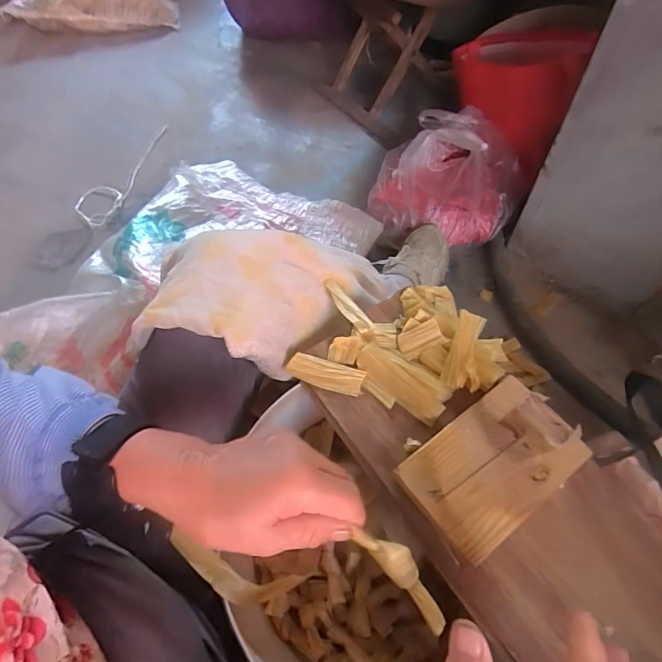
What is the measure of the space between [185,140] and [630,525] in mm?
1243

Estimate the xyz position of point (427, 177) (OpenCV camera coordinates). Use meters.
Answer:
(0.199, -0.317, 0.864)

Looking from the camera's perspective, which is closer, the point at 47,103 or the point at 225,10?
the point at 47,103

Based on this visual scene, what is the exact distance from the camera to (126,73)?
144.5 cm

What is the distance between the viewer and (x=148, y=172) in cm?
109.1

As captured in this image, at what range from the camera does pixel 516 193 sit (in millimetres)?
821

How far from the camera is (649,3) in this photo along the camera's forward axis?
46.1 cm

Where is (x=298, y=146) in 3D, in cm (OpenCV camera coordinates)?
(-8.6, -48.1, 109.4)

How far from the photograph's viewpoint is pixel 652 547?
33.1 centimetres

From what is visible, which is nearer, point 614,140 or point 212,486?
point 212,486

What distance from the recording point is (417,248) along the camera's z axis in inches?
29.38

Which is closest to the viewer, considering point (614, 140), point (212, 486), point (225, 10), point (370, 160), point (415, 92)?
point (212, 486)

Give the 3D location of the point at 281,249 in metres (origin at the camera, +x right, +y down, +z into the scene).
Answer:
(-0.053, -0.088, 0.451)

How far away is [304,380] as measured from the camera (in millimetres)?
399

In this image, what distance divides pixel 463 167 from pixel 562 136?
0.812 feet

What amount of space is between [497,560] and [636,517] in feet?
0.395

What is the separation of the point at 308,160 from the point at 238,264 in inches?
29.05

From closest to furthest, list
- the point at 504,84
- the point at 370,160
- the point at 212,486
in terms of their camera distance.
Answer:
1. the point at 212,486
2. the point at 504,84
3. the point at 370,160

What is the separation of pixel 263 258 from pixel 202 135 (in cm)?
90.5

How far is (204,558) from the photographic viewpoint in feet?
1.113

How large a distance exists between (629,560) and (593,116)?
555 millimetres

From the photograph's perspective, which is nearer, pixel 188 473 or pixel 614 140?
pixel 188 473

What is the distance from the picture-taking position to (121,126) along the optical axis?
1.183 m
